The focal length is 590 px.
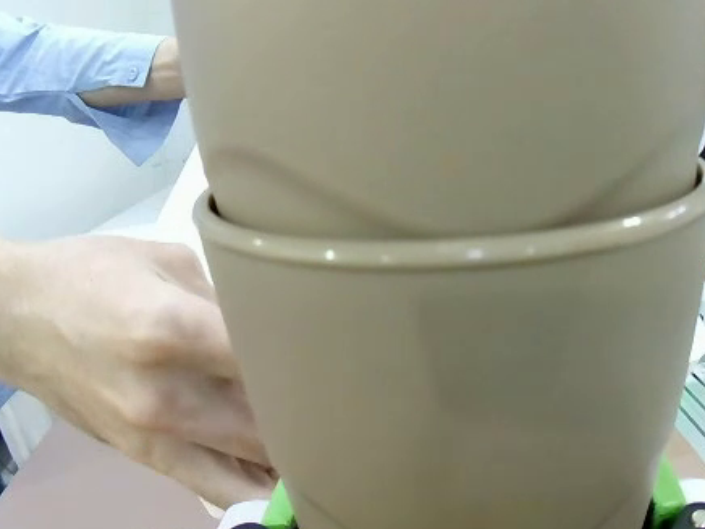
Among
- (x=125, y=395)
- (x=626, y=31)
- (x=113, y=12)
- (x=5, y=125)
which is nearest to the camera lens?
(x=626, y=31)

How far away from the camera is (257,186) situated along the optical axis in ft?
0.214

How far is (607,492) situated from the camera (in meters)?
0.075

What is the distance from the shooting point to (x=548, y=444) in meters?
0.068

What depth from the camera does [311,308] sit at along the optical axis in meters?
0.066

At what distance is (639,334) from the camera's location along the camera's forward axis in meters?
0.064

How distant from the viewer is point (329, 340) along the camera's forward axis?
0.067m

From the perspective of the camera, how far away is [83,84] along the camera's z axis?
548 millimetres

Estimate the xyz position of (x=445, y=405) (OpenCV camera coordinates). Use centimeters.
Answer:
(1.1, 1.6, 6.6)

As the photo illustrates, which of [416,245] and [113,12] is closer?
[416,245]

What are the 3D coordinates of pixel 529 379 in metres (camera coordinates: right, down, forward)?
(0.020, 0.013, 0.063)

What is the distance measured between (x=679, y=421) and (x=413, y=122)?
2.351 feet

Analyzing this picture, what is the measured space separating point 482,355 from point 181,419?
140 millimetres

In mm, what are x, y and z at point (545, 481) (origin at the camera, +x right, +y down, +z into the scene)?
(25, 29, 71)

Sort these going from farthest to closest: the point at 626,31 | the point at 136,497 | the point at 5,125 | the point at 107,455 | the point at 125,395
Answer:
the point at 5,125 → the point at 107,455 → the point at 136,497 → the point at 125,395 → the point at 626,31

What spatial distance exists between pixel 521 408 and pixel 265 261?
0.034m

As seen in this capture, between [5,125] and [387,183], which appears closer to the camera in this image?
[387,183]

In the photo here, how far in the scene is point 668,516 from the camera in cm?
9.2

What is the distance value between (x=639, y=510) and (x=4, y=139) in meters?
2.159

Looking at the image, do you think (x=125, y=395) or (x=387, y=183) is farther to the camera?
(x=125, y=395)

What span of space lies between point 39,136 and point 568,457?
2355 mm

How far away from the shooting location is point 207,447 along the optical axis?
0.185 m

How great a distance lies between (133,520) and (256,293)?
0.426 metres
